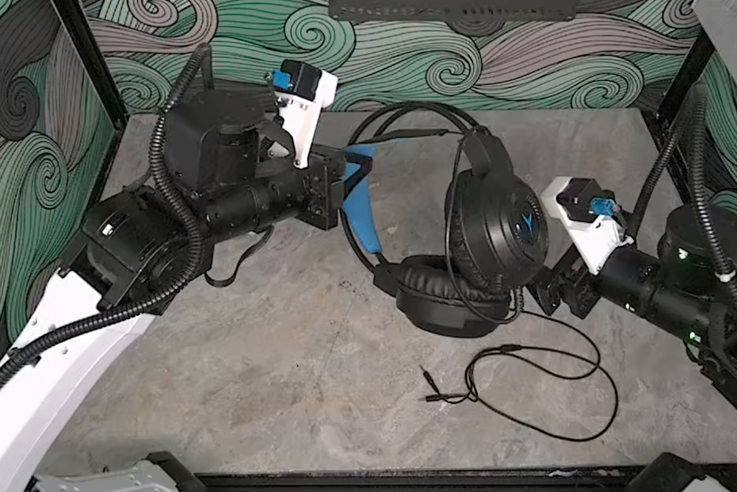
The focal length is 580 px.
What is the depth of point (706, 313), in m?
0.480
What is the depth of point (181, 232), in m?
0.414
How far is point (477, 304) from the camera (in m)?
0.463
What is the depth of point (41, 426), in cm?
38.9
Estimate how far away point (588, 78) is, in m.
1.237
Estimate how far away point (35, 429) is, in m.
0.385
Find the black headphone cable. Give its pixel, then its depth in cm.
(469, 397), 85.4 cm
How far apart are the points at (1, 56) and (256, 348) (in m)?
0.606
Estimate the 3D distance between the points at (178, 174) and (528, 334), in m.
0.695
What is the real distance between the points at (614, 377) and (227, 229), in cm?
69.3
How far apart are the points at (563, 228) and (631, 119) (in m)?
0.845
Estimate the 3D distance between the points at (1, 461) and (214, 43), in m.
0.898
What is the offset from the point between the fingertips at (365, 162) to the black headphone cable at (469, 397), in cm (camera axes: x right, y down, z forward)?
15.3, 34.9, 24.8
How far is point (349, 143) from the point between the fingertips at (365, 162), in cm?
3.6
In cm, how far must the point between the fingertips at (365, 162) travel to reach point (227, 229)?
18.4
